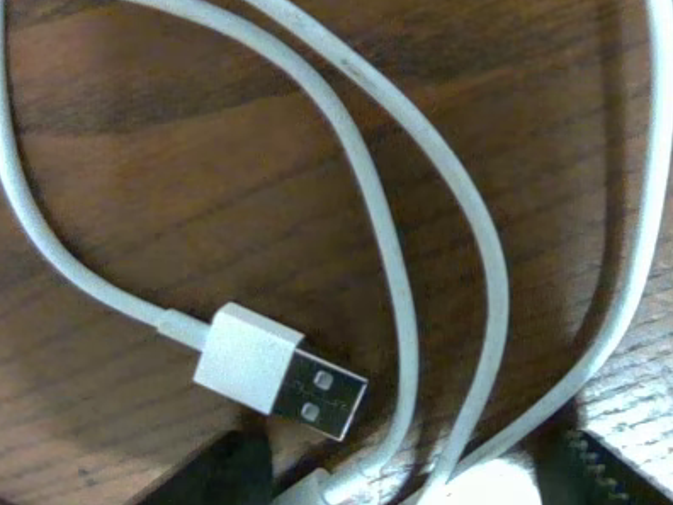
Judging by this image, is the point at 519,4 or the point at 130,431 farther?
the point at 130,431

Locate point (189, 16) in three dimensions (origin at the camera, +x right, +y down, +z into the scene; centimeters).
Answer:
(-2.0, -3.3, 8.0)

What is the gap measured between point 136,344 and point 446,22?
2.76 inches

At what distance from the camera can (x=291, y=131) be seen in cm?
8.3

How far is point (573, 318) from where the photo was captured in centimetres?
8.4

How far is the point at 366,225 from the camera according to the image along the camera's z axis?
85 mm

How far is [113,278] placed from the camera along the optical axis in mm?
93

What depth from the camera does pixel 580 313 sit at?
0.083 metres

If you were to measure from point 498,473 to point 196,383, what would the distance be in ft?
0.178

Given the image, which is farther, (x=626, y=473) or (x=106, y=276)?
(x=106, y=276)

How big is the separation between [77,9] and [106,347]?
5.2cm

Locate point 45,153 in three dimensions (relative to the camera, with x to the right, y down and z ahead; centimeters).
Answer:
(-4.3, -1.5, 8.9)

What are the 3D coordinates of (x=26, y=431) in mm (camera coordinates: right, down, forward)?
(-54, 31, 103)

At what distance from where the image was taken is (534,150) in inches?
3.08

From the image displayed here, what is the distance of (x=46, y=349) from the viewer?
0.323 ft

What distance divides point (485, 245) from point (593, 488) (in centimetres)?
3.7

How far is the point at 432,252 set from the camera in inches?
3.31

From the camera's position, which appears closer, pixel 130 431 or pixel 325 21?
pixel 325 21

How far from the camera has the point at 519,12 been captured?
7.4 centimetres

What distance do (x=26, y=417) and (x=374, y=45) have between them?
86 mm

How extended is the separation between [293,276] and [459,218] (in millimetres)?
28
